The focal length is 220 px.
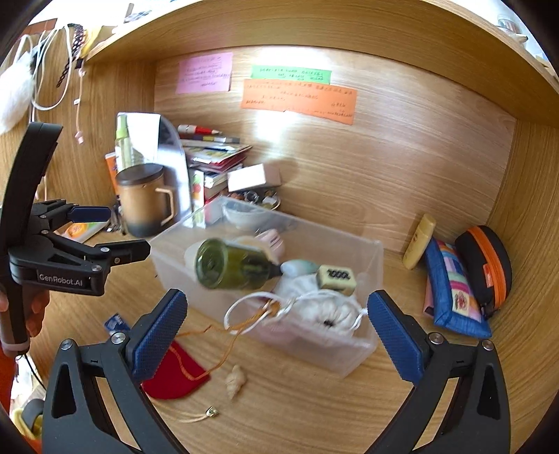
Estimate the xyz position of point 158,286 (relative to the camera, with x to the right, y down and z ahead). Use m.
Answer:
(-0.162, 0.075, 0.260)

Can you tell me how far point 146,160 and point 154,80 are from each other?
0.245 metres

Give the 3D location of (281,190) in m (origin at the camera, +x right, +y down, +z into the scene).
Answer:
(0.012, -0.082, 0.417)

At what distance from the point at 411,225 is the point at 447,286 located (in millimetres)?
155

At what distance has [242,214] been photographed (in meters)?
0.342

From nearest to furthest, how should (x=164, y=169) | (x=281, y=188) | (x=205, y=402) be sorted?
(x=205, y=402)
(x=164, y=169)
(x=281, y=188)

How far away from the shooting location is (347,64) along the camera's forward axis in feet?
0.844

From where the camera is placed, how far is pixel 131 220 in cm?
31.6

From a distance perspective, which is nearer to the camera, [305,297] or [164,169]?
[305,297]

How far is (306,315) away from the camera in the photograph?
6.59 inches

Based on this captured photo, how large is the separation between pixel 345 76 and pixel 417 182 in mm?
217

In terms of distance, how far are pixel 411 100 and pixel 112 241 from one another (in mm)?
573

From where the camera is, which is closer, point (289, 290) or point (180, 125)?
point (289, 290)

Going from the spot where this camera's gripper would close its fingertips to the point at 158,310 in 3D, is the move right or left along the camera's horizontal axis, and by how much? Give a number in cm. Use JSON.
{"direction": "left", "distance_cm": 5.1}

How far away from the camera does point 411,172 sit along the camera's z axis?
308mm

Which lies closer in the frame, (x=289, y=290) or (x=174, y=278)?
(x=289, y=290)

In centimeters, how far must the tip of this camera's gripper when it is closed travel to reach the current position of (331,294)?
6.5

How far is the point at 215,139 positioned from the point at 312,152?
0.179m

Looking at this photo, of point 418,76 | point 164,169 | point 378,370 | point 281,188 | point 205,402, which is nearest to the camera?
point 205,402

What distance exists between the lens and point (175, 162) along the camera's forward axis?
32.0 cm

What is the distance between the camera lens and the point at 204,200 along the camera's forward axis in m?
0.358

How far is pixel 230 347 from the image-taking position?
20.5 cm

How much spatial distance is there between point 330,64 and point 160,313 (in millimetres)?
388

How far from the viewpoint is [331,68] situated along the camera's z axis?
0.887ft

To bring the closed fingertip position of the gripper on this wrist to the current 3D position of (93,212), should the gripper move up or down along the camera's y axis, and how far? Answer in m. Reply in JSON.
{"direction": "up", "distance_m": 0.059}

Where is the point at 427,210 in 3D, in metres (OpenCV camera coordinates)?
(0.278, -0.041, 0.323)

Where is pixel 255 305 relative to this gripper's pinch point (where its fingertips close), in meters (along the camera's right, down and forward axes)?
(-0.018, 0.024, 0.043)
